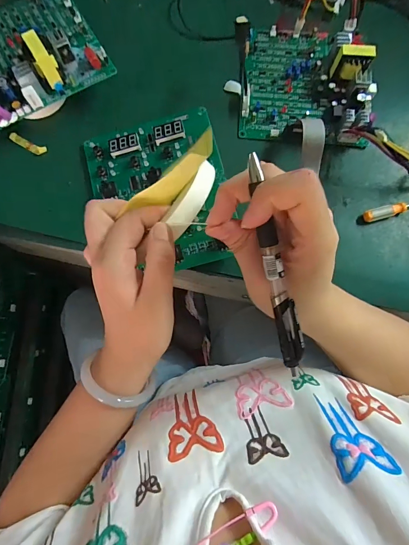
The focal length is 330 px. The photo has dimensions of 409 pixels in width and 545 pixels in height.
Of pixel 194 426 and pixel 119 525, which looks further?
pixel 194 426

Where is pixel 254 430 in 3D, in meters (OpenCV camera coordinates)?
(0.038, 0.120, 0.252)

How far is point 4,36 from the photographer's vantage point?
44.3 cm

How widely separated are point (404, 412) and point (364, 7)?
557mm

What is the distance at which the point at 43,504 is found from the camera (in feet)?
0.888

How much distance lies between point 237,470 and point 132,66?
48.5 centimetres

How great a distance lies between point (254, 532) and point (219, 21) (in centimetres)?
59.4

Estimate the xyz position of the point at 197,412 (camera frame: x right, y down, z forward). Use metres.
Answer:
(-0.006, 0.114, 0.269)

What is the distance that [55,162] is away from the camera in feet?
1.445

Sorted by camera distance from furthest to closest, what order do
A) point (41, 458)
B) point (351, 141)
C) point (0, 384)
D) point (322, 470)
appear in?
point (0, 384) > point (351, 141) > point (41, 458) > point (322, 470)

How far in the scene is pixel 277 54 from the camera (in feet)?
1.535

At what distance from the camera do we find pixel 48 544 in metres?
0.223

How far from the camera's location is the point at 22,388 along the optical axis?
24.94 inches

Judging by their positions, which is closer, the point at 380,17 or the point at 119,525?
the point at 119,525

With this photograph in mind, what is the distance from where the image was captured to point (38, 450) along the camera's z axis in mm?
286

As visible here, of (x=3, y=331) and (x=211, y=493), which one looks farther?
(x=3, y=331)

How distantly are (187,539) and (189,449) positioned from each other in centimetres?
5.5

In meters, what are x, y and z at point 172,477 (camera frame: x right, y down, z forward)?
(-0.022, 0.137, 0.222)

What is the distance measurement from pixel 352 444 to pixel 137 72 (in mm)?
486

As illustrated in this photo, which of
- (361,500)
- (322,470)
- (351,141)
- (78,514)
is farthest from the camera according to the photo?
(351,141)

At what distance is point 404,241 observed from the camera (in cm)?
42.5

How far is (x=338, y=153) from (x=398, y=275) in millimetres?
181

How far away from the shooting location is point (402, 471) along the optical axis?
0.204 m
